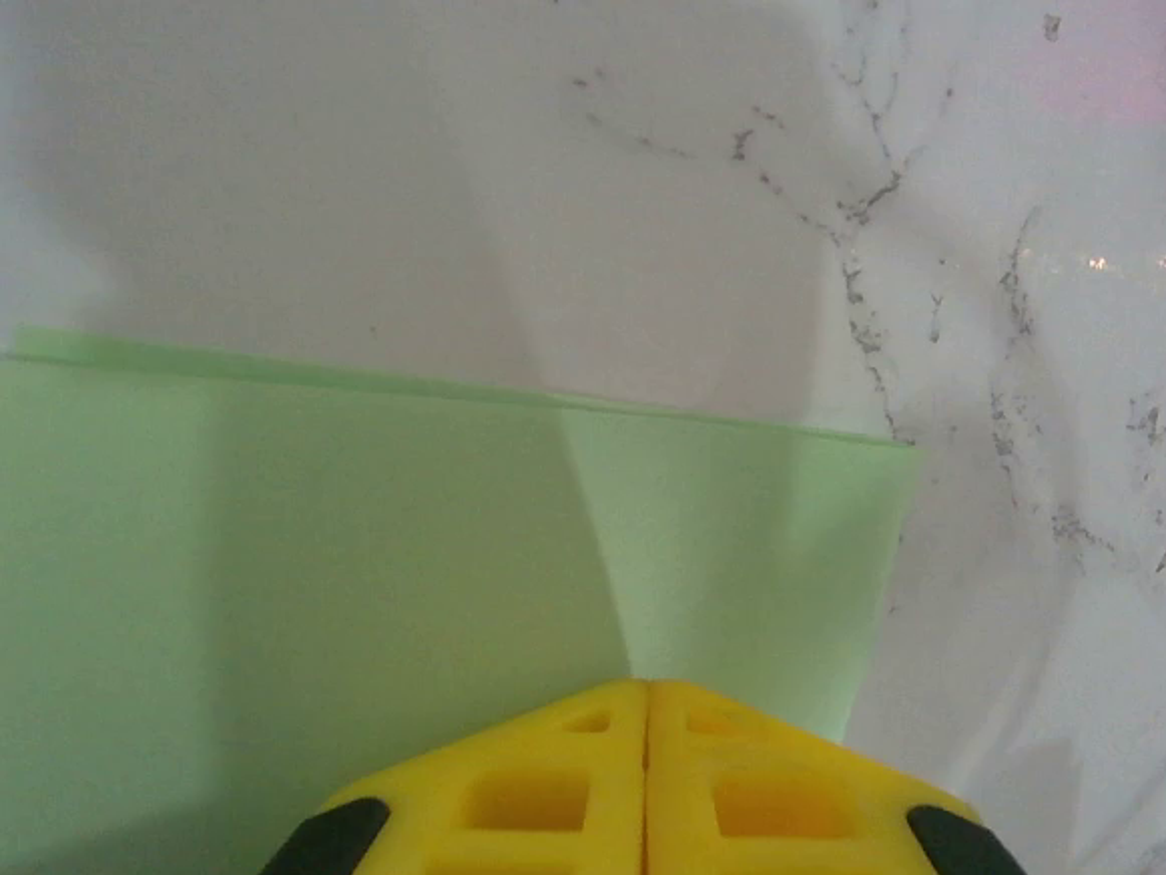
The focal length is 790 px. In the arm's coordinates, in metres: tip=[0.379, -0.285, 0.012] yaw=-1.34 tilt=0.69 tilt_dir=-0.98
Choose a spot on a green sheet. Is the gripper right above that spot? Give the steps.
Green sheet: pixel (287, 576)
Where the gripper would land: (647, 723)
Gap right in the picture ≈ -0.038 m
Gap up in the picture ≈ 0.029 m
Picture right, in the arm's axes = (cos(yaw), sin(yaw)) = (cos(-1.34), sin(-1.34)) = (0.229, -0.973)
Picture up, in the arm's axes = (-sin(yaw), cos(yaw)) = (0.973, 0.229)
Move = gap right × picture right + gap up × picture up = -0.038 × (0.229, -0.973) + 0.029 × (0.973, 0.229) = (0.020, 0.044) m
Goal = tip + move = (0.379, -0.285) + (0.020, 0.044) = (0.399, -0.241) m
Length of the move = √(0.020² + 0.044²) = 0.048 m
Lined up (within 0.02 m)? 0.048 ≥ 0.02, so no
